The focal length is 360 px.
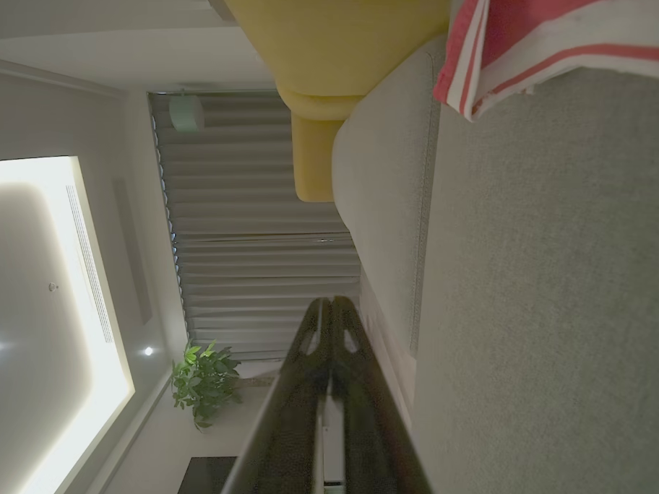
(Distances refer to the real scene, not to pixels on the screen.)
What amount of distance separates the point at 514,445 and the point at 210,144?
12.425 feet

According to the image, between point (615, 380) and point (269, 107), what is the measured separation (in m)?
3.711

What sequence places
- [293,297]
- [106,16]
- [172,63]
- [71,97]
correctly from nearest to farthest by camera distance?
[106,16] → [172,63] → [71,97] → [293,297]

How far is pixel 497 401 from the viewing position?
8.71 inches

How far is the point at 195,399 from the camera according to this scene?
10.797ft

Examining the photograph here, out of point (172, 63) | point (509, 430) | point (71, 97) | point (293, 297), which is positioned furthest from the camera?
point (293, 297)

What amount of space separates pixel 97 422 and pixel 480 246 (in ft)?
12.237

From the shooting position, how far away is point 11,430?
7.140 ft

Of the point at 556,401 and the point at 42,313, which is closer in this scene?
the point at 556,401

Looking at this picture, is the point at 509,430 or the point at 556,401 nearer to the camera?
the point at 556,401

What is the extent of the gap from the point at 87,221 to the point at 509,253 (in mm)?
3410

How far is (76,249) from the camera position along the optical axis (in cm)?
291.3

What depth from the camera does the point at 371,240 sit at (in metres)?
0.846

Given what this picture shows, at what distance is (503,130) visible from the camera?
232mm

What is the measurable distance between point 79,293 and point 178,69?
79.05 inches

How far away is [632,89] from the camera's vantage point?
139mm

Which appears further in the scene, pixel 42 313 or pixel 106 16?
pixel 42 313

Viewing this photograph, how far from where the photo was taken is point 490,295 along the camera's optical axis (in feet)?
0.776

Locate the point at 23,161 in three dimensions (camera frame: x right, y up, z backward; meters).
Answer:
(-1.951, 0.548, -2.263)

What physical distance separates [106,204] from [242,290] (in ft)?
5.108

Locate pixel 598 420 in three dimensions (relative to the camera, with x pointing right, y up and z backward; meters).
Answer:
(0.116, -0.075, -0.144)

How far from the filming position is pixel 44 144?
246.0 centimetres

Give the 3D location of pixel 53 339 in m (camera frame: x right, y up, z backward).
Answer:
(-2.133, -0.713, -2.640)
